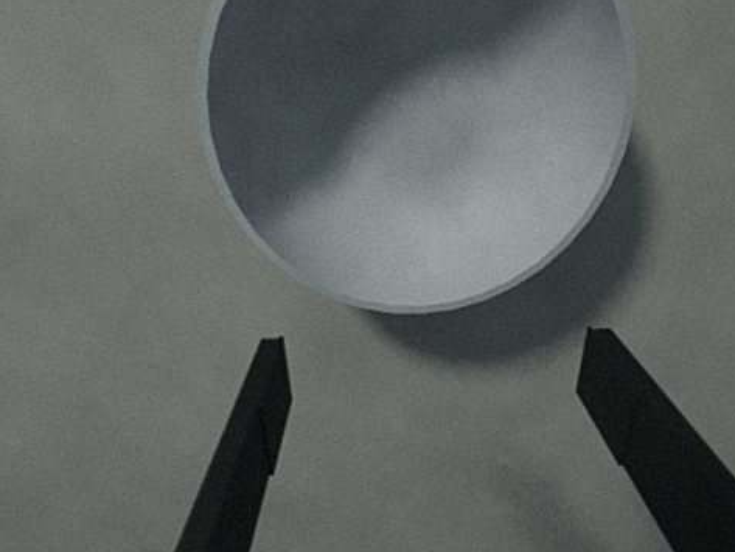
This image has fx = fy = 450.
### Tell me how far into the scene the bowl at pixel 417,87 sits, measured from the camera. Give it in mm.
160 millimetres.

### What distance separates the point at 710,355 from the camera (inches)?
8.4 inches.

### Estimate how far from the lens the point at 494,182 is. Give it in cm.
17.0 centimetres.

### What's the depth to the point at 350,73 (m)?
0.158 metres.

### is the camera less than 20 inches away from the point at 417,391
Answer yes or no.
Yes.

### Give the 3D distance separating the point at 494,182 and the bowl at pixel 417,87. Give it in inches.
1.8 inches.

